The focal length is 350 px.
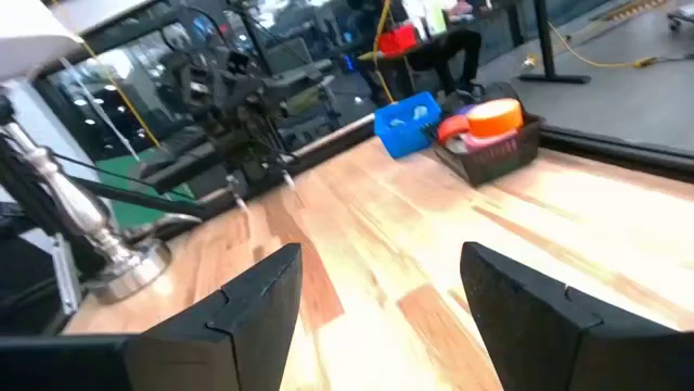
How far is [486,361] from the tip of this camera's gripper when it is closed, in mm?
185

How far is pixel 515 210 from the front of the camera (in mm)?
371

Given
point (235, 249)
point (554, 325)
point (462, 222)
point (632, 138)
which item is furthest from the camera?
point (632, 138)

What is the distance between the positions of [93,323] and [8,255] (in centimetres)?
66.8

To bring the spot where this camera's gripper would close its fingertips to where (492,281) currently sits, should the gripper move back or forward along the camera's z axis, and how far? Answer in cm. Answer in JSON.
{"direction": "back", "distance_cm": 2.3}

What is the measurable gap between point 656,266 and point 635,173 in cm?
13.4

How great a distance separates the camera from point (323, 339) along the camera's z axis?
0.319 metres

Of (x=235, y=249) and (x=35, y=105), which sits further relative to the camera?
(x=35, y=105)

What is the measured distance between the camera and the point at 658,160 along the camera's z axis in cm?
32.6

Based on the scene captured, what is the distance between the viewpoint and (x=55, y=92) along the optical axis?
3.116 m

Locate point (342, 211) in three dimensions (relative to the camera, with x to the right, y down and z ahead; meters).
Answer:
(-0.015, 0.023, 0.527)

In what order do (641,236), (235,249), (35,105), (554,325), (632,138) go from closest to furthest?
(554,325), (641,236), (235,249), (632,138), (35,105)

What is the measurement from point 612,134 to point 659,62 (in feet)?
3.804

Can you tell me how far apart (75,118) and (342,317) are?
155.92 inches

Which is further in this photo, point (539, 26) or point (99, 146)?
point (99, 146)

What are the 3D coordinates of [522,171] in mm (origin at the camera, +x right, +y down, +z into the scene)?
(209, -30, 429)

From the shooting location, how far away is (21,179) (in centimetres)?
52.9

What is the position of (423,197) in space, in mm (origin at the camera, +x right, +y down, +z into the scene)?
(95, 2, 469)

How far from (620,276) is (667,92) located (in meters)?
2.758

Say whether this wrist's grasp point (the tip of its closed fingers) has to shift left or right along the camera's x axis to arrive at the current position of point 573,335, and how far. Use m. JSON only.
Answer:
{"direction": "right", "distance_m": 0.028}

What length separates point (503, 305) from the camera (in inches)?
3.22

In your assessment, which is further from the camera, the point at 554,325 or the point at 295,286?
the point at 295,286

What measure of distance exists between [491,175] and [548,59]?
337.1cm

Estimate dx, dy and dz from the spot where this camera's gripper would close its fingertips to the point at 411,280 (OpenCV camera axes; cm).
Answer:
(4.7, 6.4, 23.2)

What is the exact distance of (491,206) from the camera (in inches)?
15.51

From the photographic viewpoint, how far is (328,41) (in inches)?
144.13

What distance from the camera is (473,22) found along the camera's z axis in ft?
8.378
